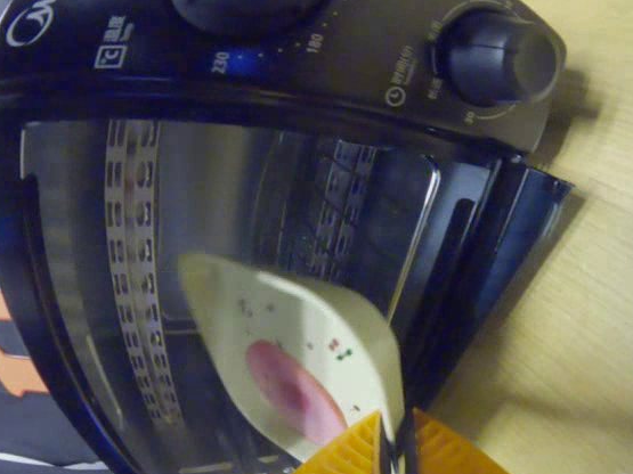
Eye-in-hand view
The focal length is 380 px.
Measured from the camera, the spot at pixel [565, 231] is 13.4 centimetres away.
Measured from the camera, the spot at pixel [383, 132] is 10.3 centimetres away.
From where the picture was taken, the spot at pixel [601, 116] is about 11.5 centimetres away.
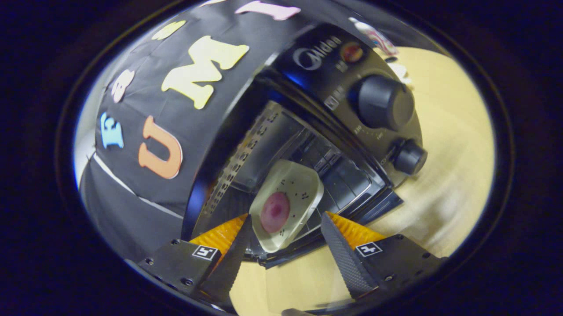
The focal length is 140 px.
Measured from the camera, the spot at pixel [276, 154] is 45.9 centimetres away.
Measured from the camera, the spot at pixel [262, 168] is 45.5 centimetres away.
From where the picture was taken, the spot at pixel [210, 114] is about 48.6 centimetres away.
